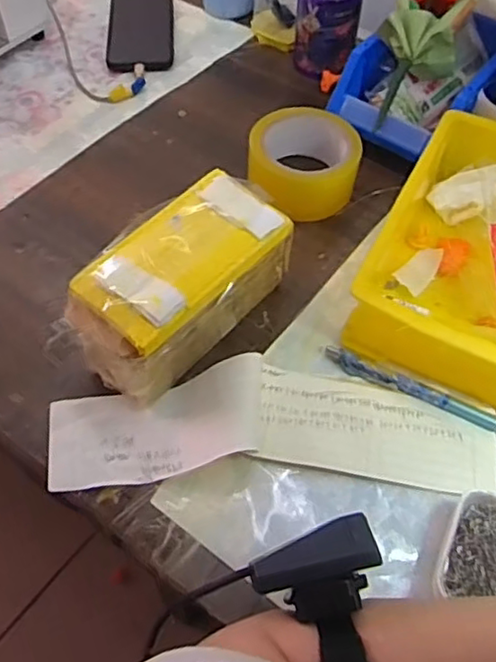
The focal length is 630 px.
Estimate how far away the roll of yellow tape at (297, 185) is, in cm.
58.5
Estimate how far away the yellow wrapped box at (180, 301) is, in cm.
47.2
